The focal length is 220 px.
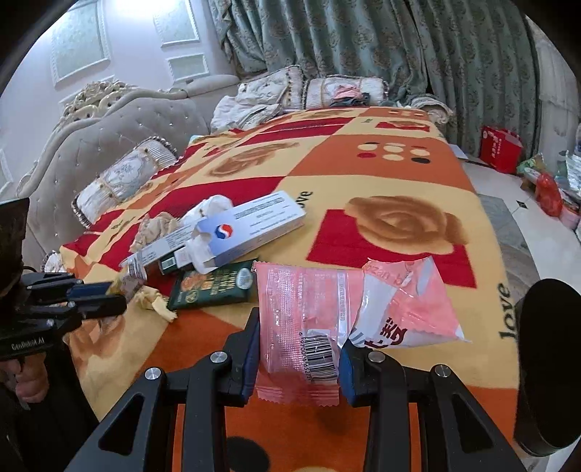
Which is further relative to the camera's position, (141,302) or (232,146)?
(232,146)

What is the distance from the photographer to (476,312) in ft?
0.42

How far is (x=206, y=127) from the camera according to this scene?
1.44 metres

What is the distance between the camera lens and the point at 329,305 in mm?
101

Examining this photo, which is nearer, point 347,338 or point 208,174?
point 347,338

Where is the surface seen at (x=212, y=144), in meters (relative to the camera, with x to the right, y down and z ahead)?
(-0.360, -0.519, 0.882)

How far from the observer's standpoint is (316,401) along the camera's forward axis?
9.7 centimetres

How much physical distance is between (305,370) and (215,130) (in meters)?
1.67

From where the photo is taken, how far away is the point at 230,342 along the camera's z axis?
88mm

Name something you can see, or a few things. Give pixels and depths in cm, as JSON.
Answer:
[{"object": "pink bag", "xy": [309, 312], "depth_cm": 10.2}]

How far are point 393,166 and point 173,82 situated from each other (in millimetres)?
1964

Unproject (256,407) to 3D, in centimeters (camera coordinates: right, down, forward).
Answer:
(-2.3, 9.7, 12.1)

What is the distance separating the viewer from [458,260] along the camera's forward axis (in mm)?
166

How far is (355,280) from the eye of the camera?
4.18 inches

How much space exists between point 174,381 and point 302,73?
217.1cm

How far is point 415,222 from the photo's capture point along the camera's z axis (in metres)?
0.21

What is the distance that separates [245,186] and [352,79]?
5.161 feet

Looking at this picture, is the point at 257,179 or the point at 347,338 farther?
the point at 257,179
